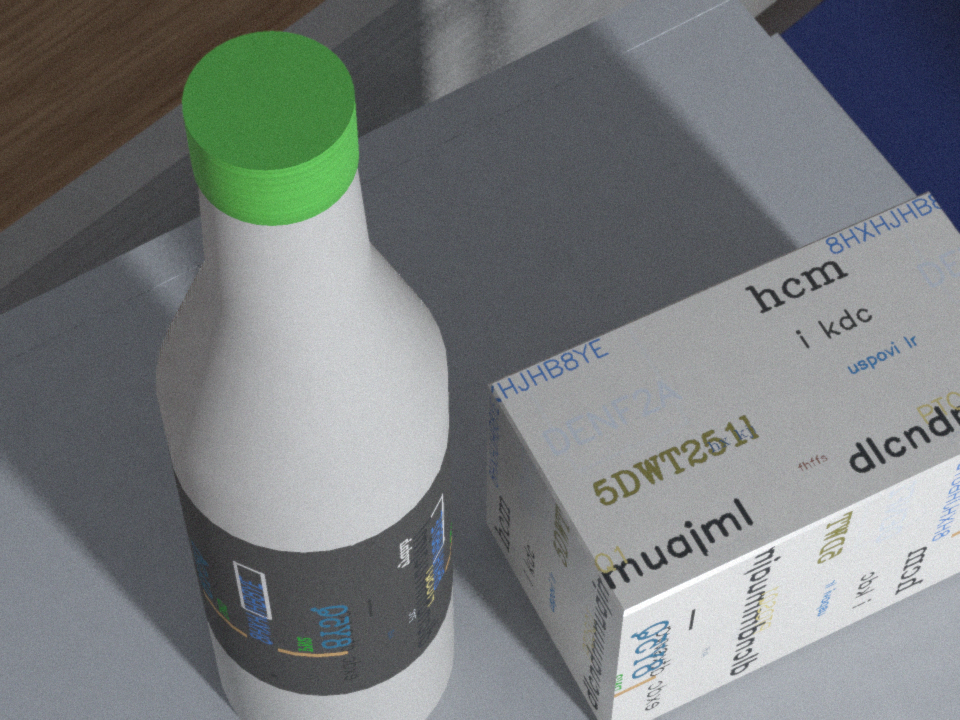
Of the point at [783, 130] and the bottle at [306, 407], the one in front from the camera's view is the bottle at [306, 407].
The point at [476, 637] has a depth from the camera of 63.4 cm.
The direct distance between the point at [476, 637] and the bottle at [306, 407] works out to 16.6 cm.
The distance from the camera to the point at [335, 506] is 50.2 cm.
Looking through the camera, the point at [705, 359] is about 59.0 cm away.
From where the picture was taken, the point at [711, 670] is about 61.3 cm away.
